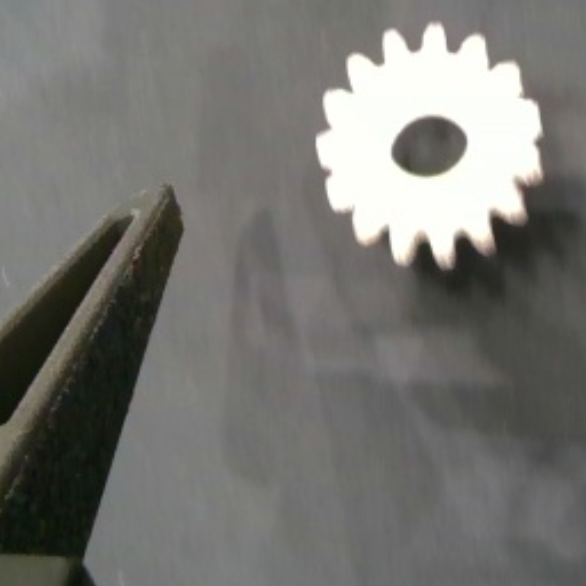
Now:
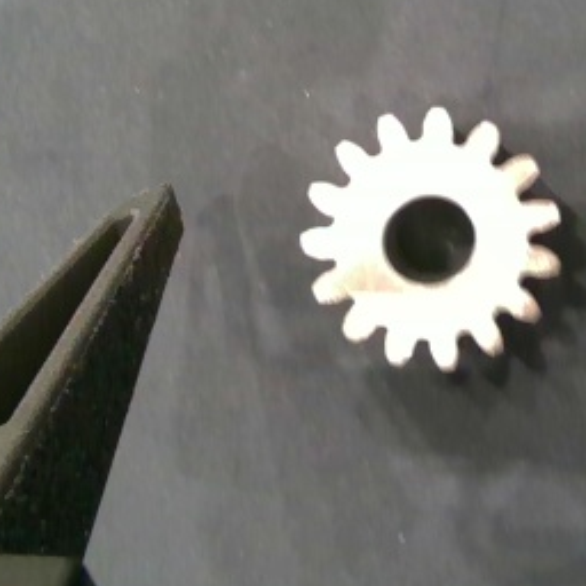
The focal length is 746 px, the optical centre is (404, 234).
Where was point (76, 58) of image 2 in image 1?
[123, 12]
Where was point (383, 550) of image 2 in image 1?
[390, 456]
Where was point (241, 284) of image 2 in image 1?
[264, 211]
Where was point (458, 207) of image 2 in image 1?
[455, 125]
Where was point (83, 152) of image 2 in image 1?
[127, 94]
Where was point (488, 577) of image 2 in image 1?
[487, 482]
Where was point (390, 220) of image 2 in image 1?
[397, 138]
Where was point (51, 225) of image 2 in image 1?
[97, 159]
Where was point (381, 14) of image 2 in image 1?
out of view
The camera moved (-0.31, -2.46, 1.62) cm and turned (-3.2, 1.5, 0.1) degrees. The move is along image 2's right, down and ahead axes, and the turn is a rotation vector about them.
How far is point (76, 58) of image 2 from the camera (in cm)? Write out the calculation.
In image 1: (123, 12)
Lens distortion: small
With the camera's turn undone = (123, 12) rotated by (3.2, -1.5, -0.1) degrees = (95, -36)
Parallax in y = -36 - 58 = -94 px
Pixels from centre = -36 - 234 = -270 px
Depth = (focal length · move down - pixels from centre · move ahead) / parallax = (746 · (-2.46) - (-270) · 1.62) / (-94) = (-1835.16 - (-437.4)) / (-94) = -1397.76 / (-94) = 14.9 cm
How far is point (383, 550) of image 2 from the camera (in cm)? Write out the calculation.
In image 1: (390, 456)
Lens distortion: small
With the camera's turn undone = (390, 456) rotated by (3.2, -1.5, -0.1) degrees = (371, 412)
Parallax in y = 412 - 550 = -138 px
Pixels from centre = 412 - 234 = 178 px
Depth = (focal length · move down - pixels from centre · move ahead) / parallax = (746 · (-2.46) - 178 · 1.62) / (-138) = (-1835.16 - 288.36) / (-138) = -2123.52 / (-138) = 15.4 cm
